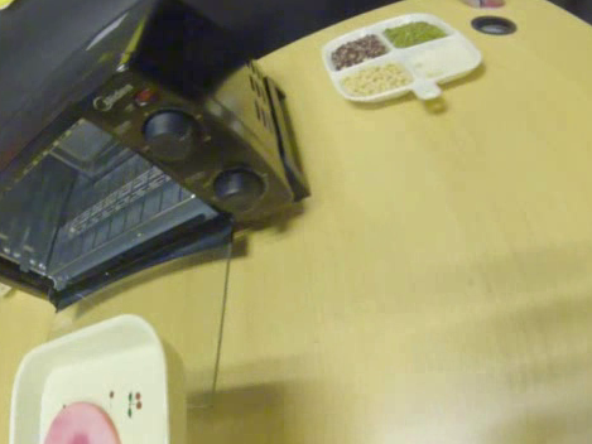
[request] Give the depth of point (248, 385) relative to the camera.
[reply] approx. 0.28 m
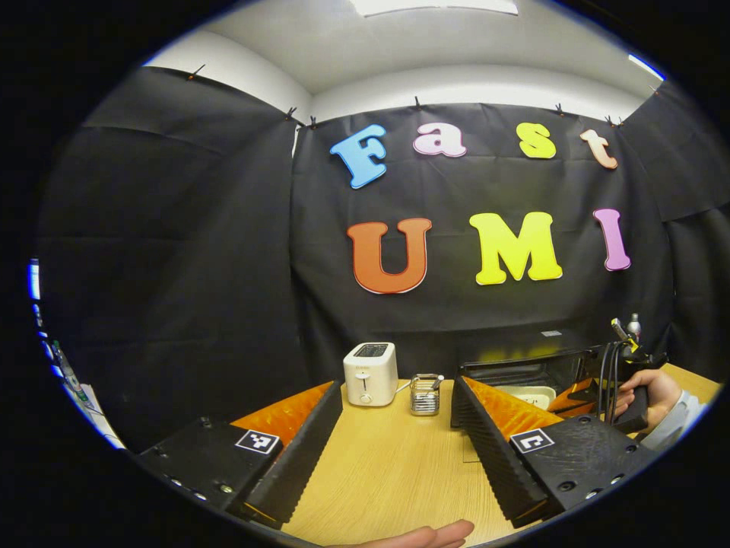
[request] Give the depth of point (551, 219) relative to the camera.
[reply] approx. 0.69 m
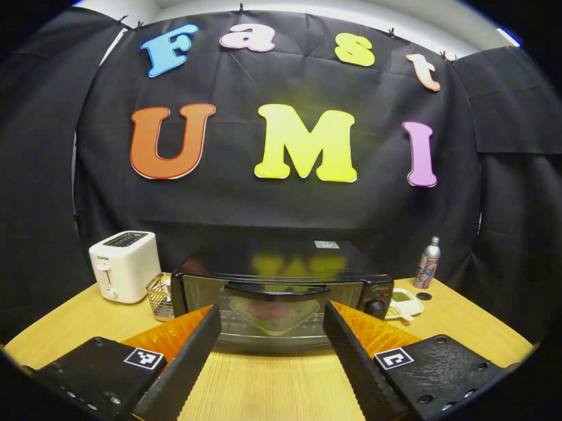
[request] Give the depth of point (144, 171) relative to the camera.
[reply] approx. 0.58 m
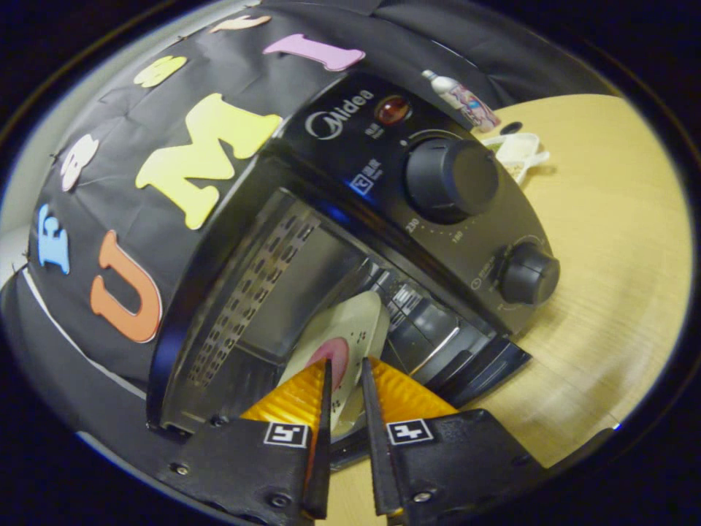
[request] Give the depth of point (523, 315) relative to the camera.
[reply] approx. 0.11 m
